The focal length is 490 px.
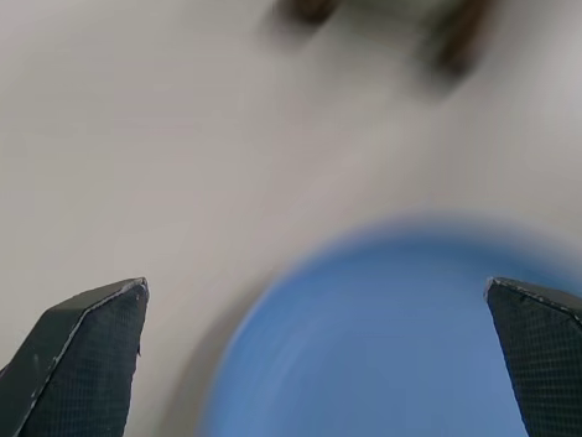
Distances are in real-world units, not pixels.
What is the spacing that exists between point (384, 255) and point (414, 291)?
2.0 cm

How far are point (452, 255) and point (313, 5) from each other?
0.182 m

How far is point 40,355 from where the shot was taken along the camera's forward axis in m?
0.064

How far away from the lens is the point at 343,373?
0.627 ft

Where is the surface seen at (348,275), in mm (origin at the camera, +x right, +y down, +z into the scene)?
(25, 25, 209)

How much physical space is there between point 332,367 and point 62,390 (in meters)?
0.142

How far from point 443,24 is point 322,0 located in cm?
7.5

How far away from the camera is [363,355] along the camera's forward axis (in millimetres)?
196

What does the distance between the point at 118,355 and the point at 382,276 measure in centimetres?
14.7

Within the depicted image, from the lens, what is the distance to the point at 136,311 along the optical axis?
0.308 ft

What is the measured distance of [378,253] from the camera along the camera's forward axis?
0.704 feet

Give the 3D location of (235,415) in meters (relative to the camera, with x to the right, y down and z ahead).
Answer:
(-0.021, 0.075, 0.179)

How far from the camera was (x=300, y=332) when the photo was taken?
0.200m

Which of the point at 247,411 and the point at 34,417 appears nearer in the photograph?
the point at 34,417

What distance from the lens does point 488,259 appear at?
8.50 inches

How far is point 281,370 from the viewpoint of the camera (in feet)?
0.629

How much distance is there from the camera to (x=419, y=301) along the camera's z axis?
0.687ft

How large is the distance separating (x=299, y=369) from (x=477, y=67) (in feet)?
0.693

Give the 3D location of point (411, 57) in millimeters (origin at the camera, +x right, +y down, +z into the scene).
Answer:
(72, -95, 299)
